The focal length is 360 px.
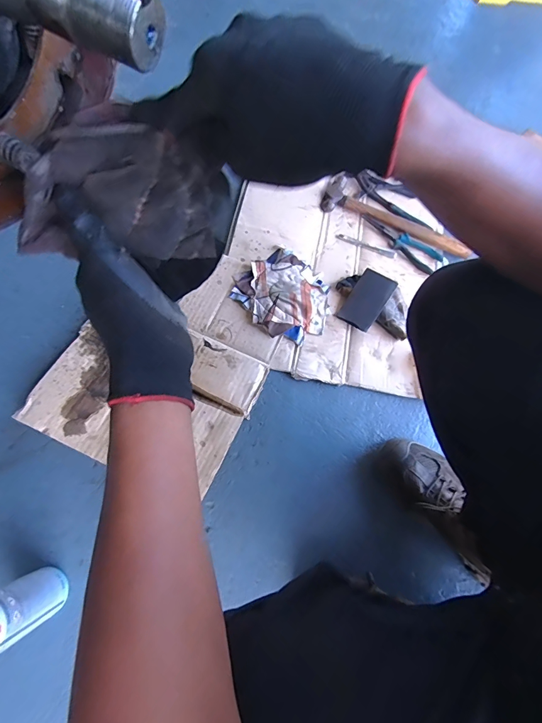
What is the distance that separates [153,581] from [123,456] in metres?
0.070

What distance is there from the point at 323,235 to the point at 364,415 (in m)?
0.388

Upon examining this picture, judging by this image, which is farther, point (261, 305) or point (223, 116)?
point (261, 305)

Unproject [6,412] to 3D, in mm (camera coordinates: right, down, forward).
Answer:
(-440, 85, 597)

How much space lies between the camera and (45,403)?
1.896 feet

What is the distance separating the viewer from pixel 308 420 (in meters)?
0.647

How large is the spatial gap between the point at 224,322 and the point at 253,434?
0.206 metres

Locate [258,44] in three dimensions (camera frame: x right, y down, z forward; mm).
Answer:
(-7, -171, 193)

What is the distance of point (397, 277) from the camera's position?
30.17 inches

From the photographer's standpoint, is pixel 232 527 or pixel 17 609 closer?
pixel 17 609

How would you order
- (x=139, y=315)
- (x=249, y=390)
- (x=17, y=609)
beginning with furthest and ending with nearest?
(x=249, y=390) > (x=17, y=609) > (x=139, y=315)

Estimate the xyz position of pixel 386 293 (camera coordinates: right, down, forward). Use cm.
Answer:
(22.8, -13.3, 70.8)

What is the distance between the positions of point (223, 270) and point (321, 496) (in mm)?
452

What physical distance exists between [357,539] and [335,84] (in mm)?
604

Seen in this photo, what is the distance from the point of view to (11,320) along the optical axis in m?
0.660

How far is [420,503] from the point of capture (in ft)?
1.850

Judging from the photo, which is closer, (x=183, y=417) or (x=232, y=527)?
(x=183, y=417)

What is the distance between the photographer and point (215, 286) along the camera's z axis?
0.680 meters

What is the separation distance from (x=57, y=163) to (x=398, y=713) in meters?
0.472

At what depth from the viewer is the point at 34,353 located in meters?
0.642

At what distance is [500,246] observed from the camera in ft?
0.872

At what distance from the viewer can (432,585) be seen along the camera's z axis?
1.877 ft

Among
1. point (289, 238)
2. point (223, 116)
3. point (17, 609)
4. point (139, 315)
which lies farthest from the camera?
point (289, 238)
